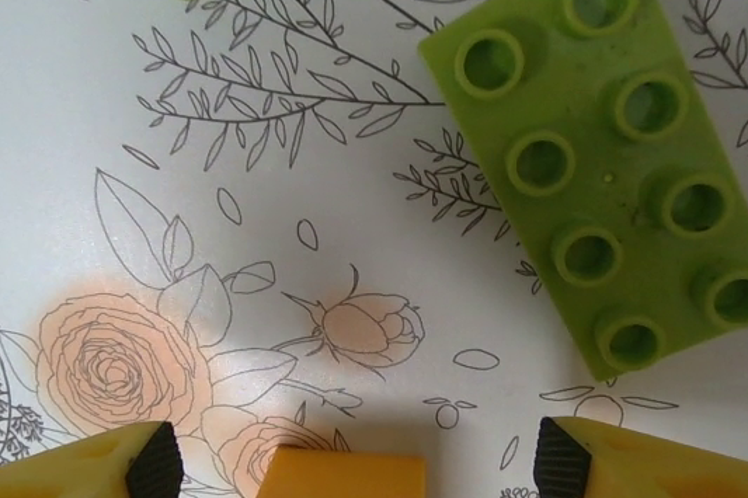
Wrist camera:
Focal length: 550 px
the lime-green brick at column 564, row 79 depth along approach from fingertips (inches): 0.4
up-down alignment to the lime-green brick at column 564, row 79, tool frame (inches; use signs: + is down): -2.3
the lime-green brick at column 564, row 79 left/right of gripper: right
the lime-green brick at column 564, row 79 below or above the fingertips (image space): above
